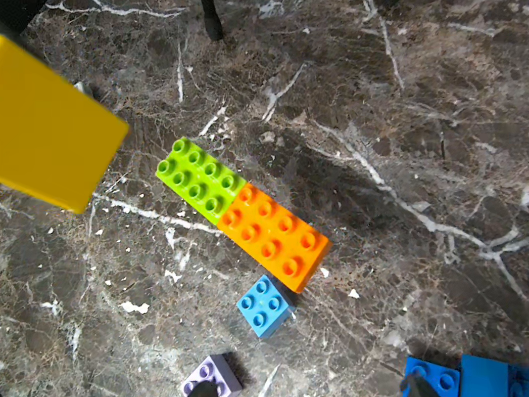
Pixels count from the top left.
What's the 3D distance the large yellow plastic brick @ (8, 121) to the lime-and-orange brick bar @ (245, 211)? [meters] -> 0.121 m
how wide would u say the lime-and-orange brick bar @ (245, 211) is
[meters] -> 0.031 m
